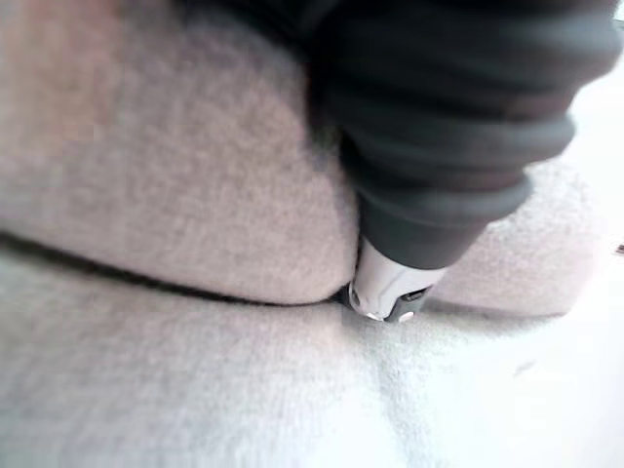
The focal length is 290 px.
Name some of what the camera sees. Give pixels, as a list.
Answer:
- cushion (176, 195)

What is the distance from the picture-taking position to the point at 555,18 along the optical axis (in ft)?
0.317

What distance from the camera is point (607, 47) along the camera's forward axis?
105 millimetres
